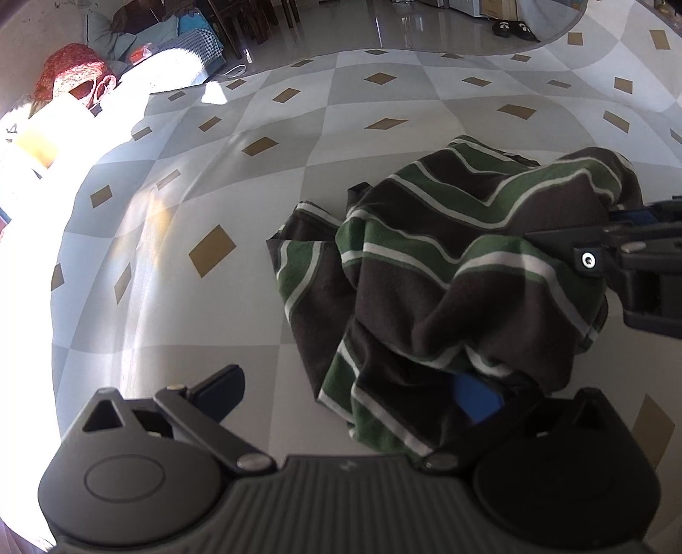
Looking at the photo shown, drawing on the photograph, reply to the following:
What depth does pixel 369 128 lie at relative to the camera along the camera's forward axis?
35.5cm

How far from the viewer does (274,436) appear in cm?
18.2

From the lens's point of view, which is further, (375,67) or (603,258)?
(375,67)

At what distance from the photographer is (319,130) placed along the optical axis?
38.7cm

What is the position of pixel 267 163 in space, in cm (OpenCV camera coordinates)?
(-9.4, -15.3, 34.1)

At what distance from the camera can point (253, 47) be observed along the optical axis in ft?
5.785

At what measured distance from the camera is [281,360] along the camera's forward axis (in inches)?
8.23

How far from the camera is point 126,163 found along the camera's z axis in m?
0.471

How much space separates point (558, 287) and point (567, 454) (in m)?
0.061

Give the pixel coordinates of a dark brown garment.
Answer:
[448,255]

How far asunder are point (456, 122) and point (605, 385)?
0.996 feet

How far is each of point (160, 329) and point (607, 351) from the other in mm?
356

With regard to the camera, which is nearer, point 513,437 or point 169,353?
point 513,437

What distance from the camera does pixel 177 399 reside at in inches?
3.36

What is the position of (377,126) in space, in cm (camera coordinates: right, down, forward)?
(3.7, -20.7, 35.3)

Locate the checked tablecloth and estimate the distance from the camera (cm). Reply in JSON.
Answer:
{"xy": [212, 191], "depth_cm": 33.3}

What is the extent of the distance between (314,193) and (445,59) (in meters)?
0.532

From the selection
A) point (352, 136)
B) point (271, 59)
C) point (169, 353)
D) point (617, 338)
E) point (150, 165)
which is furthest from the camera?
point (271, 59)

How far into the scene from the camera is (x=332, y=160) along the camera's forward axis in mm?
306
